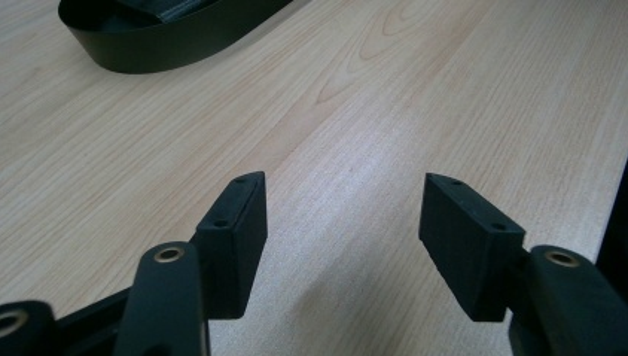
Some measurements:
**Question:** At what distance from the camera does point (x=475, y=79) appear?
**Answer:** 18.1 cm

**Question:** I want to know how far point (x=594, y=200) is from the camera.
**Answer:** 13.0 cm

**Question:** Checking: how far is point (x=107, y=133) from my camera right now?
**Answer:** 19.4 cm

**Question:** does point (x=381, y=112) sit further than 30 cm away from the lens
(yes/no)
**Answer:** no

